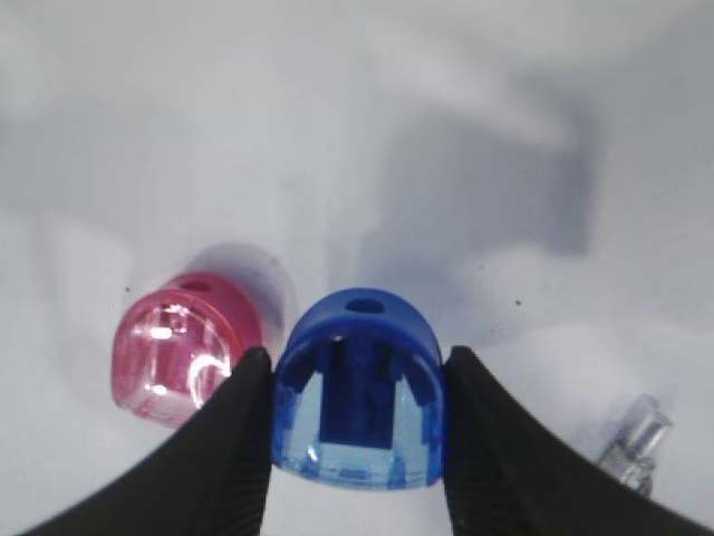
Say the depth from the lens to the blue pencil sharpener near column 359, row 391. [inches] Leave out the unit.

4.1

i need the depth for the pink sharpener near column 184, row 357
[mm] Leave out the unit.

142

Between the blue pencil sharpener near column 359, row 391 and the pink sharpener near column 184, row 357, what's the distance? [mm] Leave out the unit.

59

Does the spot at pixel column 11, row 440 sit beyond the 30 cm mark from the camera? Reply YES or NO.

NO

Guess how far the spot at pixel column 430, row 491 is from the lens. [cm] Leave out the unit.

16.2

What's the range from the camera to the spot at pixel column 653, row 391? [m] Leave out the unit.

0.146

